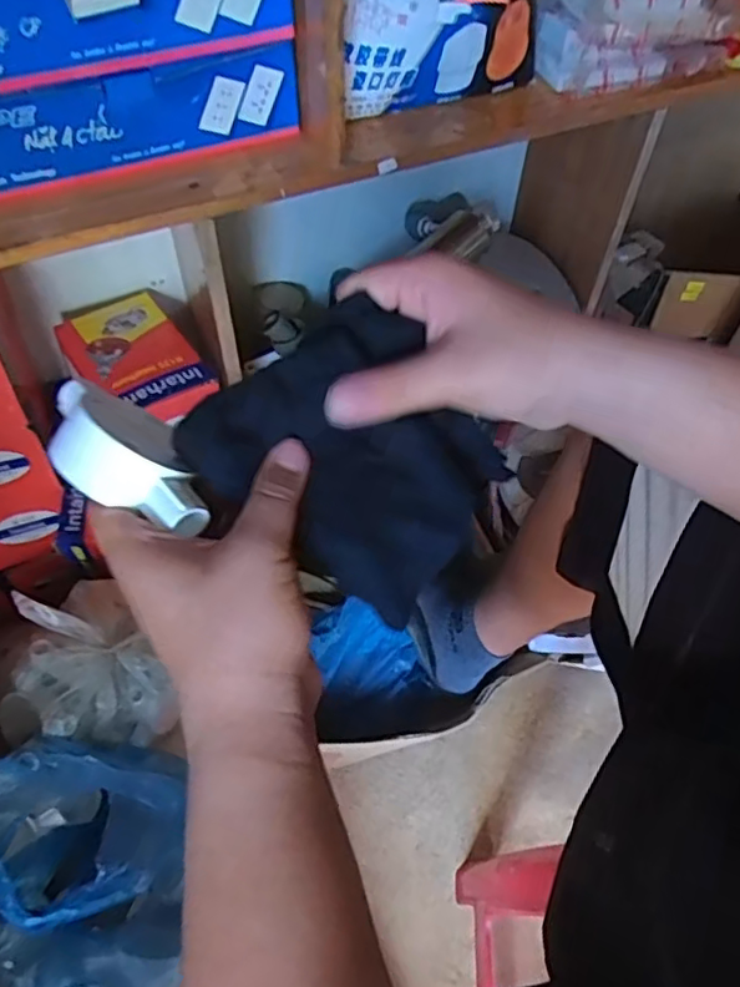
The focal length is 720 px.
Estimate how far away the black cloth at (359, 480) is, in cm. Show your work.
Opposite edges: (207, 397), (434, 579)
Actual span ~ 13.9 cm
Span in pixels = sqrt((434 - 207)**2 + (579 - 397)**2) = 291 px
Depth = focal length * actual span / span in pixels = 720 * 13.9 / 291 = 34.4 cm
